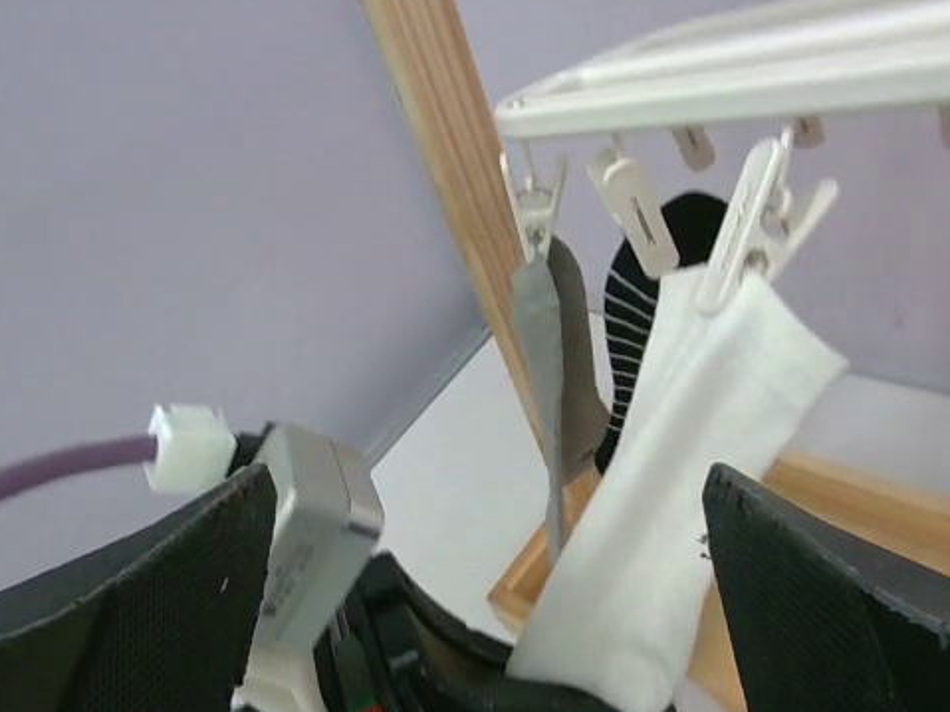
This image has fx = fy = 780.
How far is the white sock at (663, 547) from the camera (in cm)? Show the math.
Actual size ≈ 13.6 cm
Edge pixels: (602, 699), (769, 286)
Apparent size = √((769 − 602)² + (699 − 286)²) = 445 px
Depth = focal length × actual size / apparent size = 780 × 13.6 / 445 = 23.8 cm
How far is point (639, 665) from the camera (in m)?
0.232
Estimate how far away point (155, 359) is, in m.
0.699
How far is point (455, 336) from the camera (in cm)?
100.4
